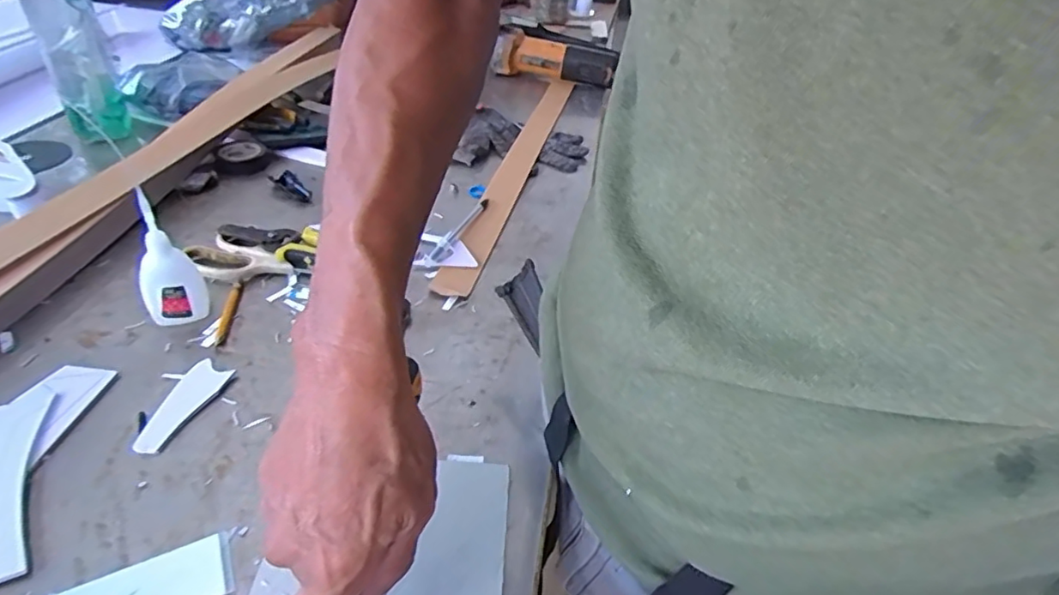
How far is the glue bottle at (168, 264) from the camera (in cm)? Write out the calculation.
Edge pixels: (136, 186), (202, 319)
Real span across the line of sight ≈ 11.6 cm
Span in pixels = √((202 − 136)² + (319 − 186)²) = 148 px
Focal length ≈ 590 px
Distance = focal length × real span / span in pixels = 590 × 11.6 / 148 = 46.2 cm
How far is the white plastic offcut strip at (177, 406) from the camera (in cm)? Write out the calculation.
Edge pixels: (133, 450), (216, 369)
Real span across the line of sight ≈ 8.2 cm
Span in pixels = √((216 − 133)² + (450 − 369)²) = 116 px
Distance = focal length × real span / span in pixels = 590 × 8.2 / 116 = 41.7 cm
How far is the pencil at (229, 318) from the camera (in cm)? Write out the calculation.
Edge pixels: (239, 282), (216, 347)
Real span across the line of sight ≈ 5.8 cm
Span in pixels = √((239 − 216)² + (347 − 282)²) = 69 px
Distance = focal length × real span / span in pixels = 590 × 5.8 / 69 = 49.6 cm
